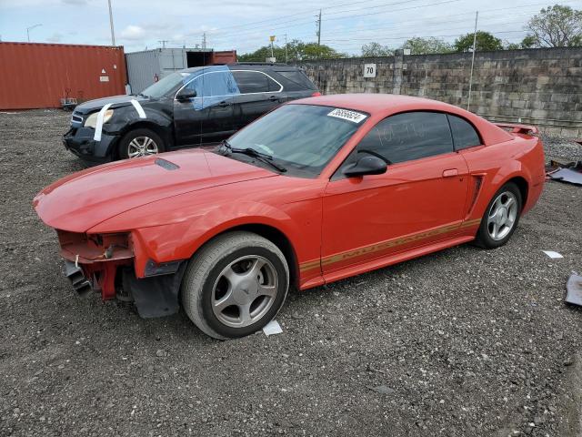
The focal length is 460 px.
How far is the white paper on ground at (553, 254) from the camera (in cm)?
453.9
